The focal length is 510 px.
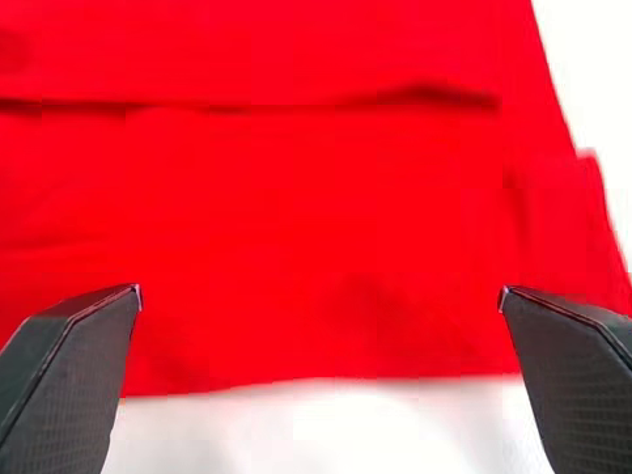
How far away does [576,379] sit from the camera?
0.077m

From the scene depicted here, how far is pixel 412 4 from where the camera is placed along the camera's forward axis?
213 mm

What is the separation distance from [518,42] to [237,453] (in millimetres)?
182

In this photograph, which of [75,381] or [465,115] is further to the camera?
[465,115]

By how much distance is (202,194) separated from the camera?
0.188 meters

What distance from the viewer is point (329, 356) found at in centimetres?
15.3

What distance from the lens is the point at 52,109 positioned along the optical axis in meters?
0.211

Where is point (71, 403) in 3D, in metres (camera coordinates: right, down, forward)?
(-0.033, 0.022, 0.066)

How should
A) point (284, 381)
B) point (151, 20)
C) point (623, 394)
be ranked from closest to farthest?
point (623, 394)
point (284, 381)
point (151, 20)

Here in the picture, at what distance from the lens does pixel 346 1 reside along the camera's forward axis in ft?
0.717

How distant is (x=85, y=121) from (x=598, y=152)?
0.650ft

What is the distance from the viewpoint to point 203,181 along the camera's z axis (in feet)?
0.629

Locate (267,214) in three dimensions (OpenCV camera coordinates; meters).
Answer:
(-0.017, -0.008, 0.181)

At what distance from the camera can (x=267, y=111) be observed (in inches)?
8.11

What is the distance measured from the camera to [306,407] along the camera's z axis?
14.8cm

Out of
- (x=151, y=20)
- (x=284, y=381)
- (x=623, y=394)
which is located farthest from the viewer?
(x=151, y=20)

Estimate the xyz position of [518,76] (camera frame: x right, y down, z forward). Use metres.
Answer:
(0.077, -0.061, 0.198)

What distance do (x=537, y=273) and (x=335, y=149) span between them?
8.3 cm

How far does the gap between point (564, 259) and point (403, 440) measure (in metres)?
0.077

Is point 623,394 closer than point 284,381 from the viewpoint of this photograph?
Yes

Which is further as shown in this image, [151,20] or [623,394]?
[151,20]

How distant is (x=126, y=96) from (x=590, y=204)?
178 mm
